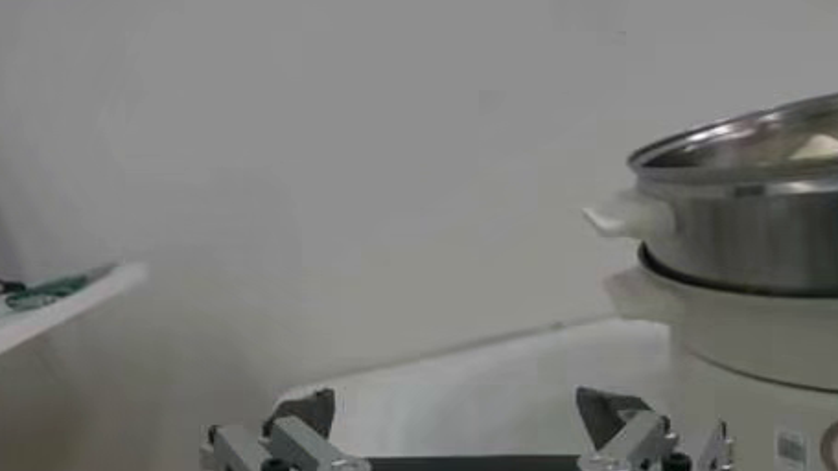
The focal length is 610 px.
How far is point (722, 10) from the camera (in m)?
0.657
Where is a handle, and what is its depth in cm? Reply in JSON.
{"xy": [634, 216], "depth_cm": 38.6}
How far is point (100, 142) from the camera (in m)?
0.730
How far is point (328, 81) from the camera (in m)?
0.699
